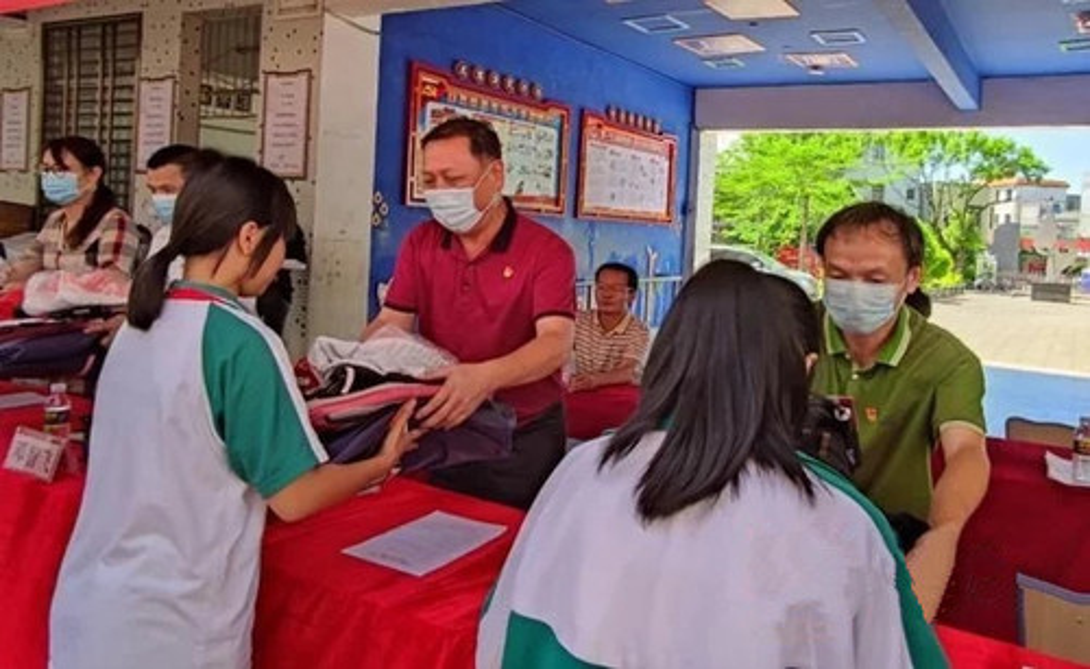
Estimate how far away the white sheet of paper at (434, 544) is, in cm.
157.8
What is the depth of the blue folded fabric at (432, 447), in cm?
167.7
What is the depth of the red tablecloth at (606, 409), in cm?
369.1
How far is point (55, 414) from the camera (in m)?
1.929
